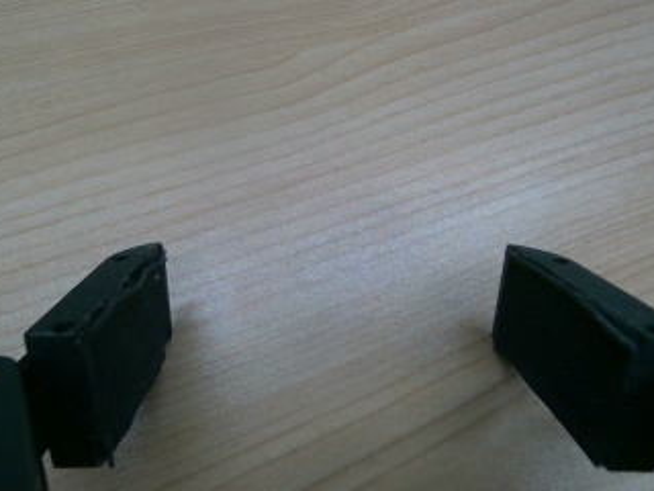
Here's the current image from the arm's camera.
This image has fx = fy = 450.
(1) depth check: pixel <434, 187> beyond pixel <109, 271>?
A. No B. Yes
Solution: B. Yes
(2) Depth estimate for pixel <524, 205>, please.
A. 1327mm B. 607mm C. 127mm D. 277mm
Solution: C. 127mm
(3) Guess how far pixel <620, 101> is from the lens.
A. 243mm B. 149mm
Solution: B. 149mm
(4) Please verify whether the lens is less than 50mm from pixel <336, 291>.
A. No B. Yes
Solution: A. No
